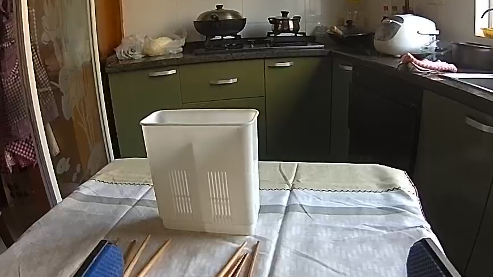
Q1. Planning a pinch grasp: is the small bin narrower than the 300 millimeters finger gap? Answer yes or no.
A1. yes

